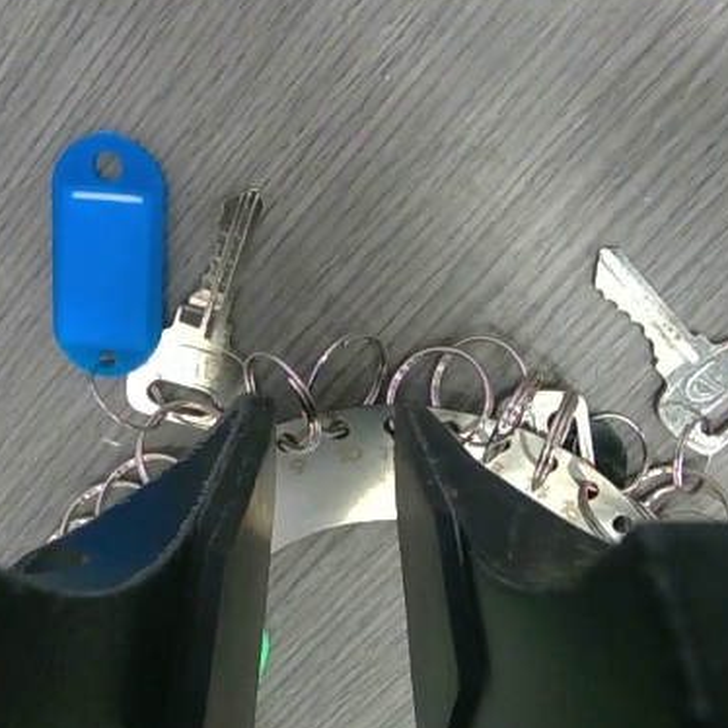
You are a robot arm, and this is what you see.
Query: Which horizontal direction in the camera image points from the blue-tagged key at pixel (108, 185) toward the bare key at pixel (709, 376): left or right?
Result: right
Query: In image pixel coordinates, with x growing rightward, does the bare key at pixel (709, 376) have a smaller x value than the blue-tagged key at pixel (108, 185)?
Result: no
